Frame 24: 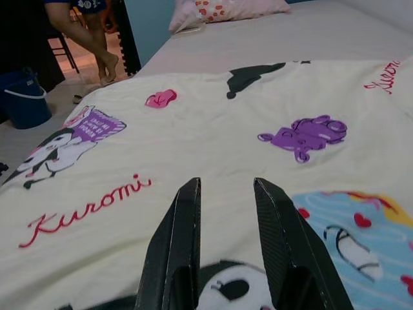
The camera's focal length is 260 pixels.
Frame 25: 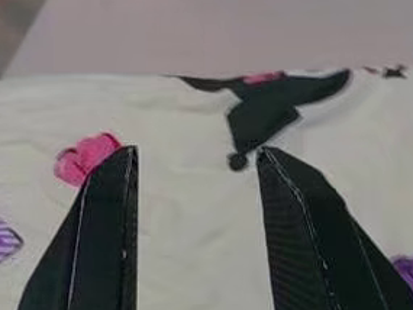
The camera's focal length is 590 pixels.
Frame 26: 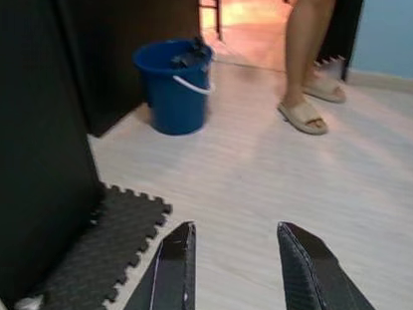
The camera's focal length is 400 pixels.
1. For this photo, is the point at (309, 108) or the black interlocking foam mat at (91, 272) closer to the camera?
black interlocking foam mat at (91, 272)
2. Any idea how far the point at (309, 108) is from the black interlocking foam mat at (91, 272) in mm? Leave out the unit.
1022
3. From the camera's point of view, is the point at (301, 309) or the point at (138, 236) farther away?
point at (138, 236)
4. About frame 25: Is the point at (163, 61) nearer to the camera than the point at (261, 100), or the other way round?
point at (261, 100)
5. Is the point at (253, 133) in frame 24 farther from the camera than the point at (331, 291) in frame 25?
Yes
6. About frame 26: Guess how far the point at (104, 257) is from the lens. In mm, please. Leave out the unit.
1089
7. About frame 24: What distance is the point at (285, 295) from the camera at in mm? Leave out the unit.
75
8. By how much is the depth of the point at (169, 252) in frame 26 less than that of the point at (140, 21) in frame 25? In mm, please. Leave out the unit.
775
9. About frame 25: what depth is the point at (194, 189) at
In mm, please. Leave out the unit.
538
